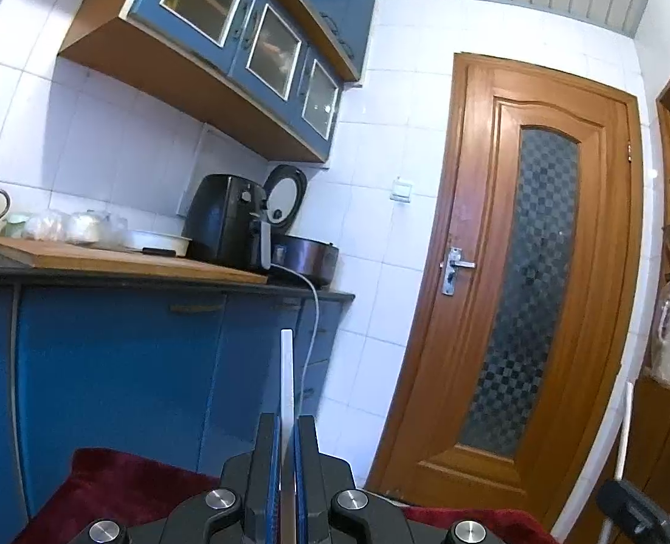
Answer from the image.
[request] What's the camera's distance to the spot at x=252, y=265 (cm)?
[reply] I'd say 111 cm.
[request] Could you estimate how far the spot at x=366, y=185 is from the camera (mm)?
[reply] Its depth is about 1530 mm.
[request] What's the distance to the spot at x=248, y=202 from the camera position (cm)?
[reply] I'd say 109 cm.
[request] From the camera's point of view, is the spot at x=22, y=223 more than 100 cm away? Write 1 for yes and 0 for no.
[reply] 0
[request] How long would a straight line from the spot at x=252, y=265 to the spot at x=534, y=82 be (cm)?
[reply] Close to 139 cm.
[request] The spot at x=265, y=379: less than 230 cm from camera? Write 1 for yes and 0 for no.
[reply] 1
